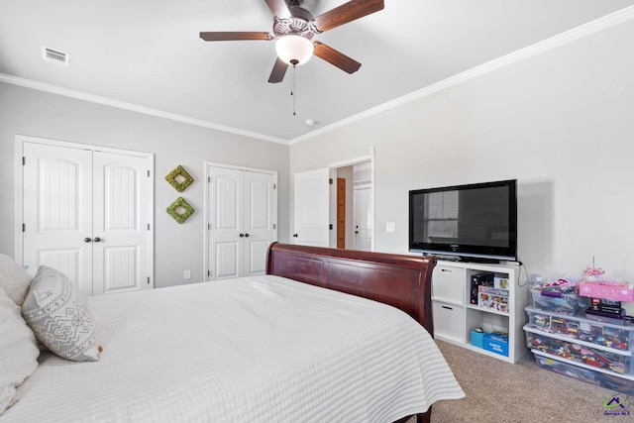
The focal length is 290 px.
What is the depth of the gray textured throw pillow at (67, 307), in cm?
96.8
